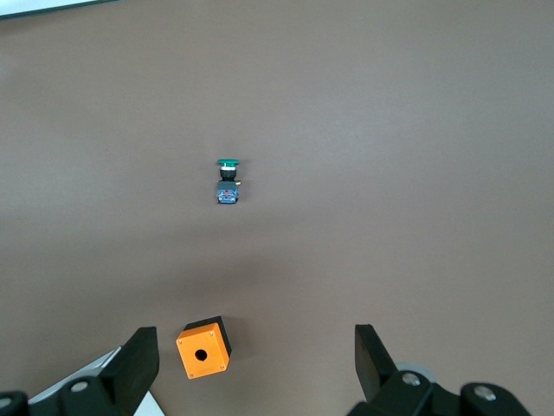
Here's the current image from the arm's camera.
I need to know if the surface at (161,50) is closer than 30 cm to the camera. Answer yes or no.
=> No.
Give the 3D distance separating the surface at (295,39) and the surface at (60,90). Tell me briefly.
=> The distance from the surface at (295,39) to the surface at (60,90) is 44.1 cm.
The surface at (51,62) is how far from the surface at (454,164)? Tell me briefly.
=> The straight-line distance between the surface at (454,164) and the surface at (51,62) is 75.7 cm.
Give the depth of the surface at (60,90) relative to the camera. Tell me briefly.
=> Along the camera's viewing axis, the surface at (60,90) is 61.2 cm out.
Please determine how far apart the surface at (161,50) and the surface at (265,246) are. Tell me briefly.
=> distance from the surface at (161,50) to the surface at (265,246) is roughly 40.2 cm
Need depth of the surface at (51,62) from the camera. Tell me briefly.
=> Measured from the camera, the surface at (51,62) is 60.7 cm away.
